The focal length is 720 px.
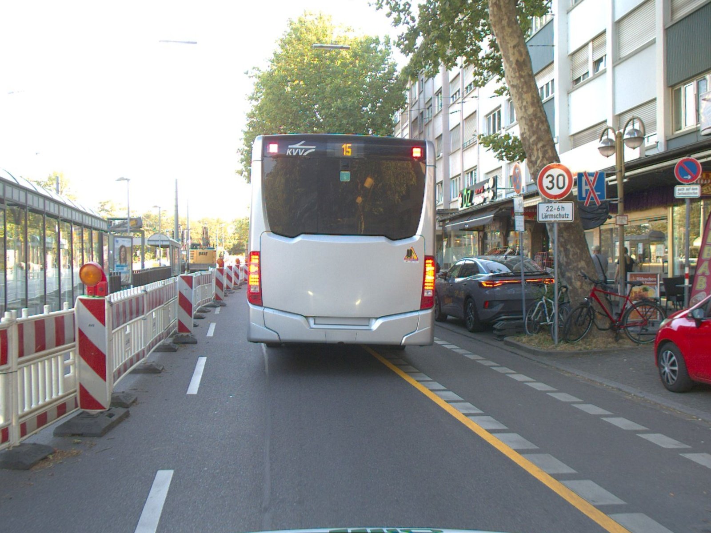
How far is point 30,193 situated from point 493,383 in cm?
918

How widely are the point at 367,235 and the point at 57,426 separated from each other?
14.4 feet

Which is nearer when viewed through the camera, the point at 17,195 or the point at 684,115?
the point at 17,195

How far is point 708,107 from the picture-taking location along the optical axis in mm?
14420

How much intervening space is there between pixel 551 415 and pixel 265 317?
3715 mm

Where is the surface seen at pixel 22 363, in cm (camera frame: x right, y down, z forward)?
(-253, 71, 544)

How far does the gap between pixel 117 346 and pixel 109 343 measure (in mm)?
1158

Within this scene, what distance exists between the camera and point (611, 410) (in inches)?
303

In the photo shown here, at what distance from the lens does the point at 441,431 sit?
22.0 feet

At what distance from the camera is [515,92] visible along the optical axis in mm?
12761

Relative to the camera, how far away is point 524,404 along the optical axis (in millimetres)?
7928

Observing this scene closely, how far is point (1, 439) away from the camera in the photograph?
5164 mm

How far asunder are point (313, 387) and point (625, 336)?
20.1 ft

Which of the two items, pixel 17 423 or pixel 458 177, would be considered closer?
pixel 17 423

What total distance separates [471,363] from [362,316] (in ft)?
8.84

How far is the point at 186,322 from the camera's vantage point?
13.2 m

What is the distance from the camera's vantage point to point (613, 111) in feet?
74.4

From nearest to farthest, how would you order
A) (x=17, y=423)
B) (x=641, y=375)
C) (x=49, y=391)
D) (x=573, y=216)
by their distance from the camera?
(x=17, y=423) → (x=49, y=391) → (x=641, y=375) → (x=573, y=216)

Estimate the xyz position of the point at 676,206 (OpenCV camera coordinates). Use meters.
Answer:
(8.68, -1.55, 19.47)

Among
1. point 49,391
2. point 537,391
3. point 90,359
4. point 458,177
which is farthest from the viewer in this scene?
point 458,177

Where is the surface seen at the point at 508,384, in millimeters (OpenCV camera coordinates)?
(1954, 1443, 9194)

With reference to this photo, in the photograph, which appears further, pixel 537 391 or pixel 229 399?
pixel 537 391

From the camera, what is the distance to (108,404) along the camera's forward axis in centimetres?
663
